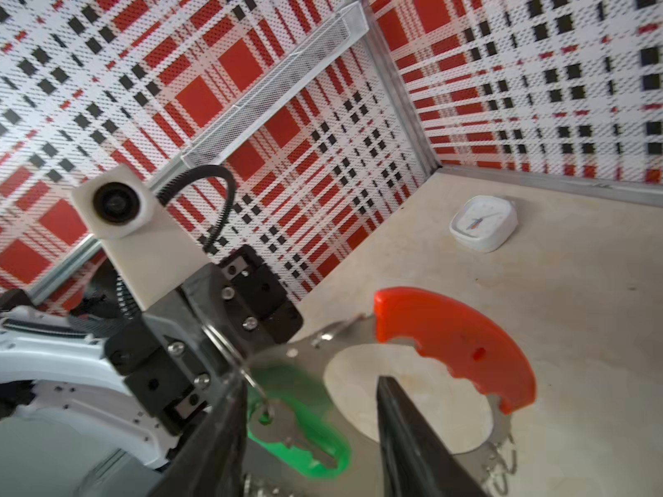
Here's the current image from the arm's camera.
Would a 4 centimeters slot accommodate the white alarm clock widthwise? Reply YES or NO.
NO
